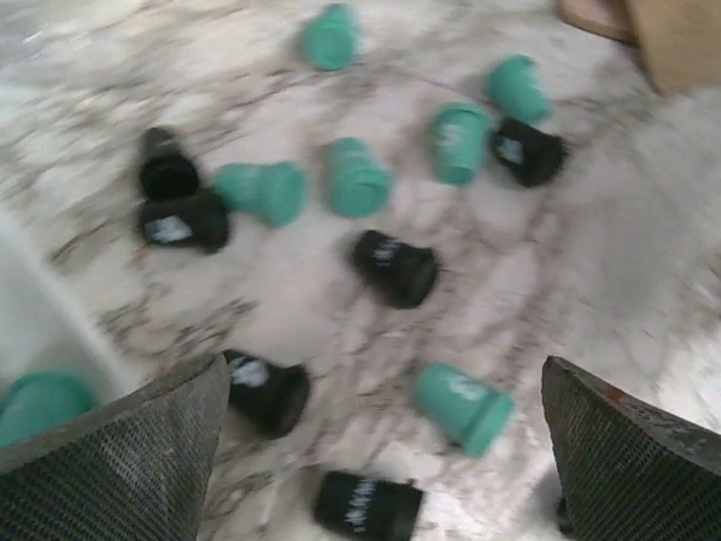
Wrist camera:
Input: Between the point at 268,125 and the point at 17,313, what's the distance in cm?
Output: 18.0
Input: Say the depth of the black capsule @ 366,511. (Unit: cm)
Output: 22.0
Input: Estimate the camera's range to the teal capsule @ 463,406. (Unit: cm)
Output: 24.7
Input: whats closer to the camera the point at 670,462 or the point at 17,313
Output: point at 670,462
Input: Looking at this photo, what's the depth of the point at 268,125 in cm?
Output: 36.5
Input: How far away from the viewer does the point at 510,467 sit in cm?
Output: 26.2
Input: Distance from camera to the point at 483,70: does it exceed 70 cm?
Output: No.
